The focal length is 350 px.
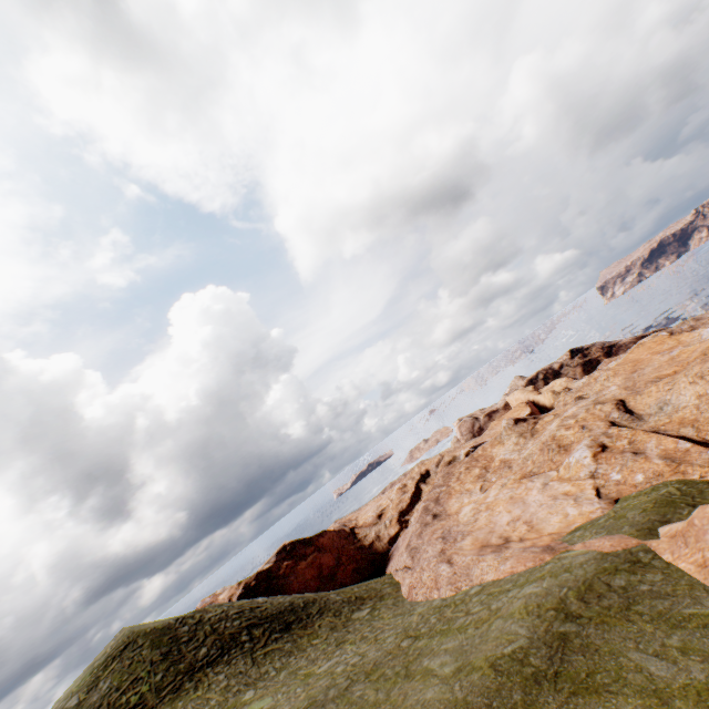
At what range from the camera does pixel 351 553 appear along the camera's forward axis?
45500 millimetres

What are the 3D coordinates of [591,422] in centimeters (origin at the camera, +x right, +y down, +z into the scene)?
(2027, 584, 3038)

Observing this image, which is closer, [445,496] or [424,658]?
[424,658]

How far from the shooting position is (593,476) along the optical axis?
2473 cm

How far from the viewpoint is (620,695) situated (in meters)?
8.75

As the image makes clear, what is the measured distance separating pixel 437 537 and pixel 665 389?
875 inches

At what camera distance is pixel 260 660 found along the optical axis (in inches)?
876

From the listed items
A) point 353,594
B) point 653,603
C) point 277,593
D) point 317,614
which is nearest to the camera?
point 653,603

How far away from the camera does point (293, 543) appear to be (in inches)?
1713

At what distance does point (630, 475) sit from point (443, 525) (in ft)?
54.5

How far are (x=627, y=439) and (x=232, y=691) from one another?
3020cm

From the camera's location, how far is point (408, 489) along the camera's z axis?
63.8 m

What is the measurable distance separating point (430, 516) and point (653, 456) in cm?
2301

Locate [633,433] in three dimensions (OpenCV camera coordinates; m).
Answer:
(20.09, 5.71, 25.56)

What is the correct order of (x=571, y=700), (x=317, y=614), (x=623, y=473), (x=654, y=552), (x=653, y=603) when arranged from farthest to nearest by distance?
(x=317, y=614) > (x=623, y=473) > (x=654, y=552) > (x=653, y=603) > (x=571, y=700)

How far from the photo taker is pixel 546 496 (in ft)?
85.3

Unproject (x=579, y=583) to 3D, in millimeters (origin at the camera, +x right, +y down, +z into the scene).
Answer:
(8963, 9095, 14094)

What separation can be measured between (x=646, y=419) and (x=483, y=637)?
23806 mm

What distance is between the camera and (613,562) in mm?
14586

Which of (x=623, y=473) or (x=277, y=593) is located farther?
(x=277, y=593)

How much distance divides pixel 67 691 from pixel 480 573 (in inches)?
1194

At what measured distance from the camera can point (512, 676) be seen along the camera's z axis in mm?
10547

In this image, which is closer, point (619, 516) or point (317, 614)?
point (619, 516)
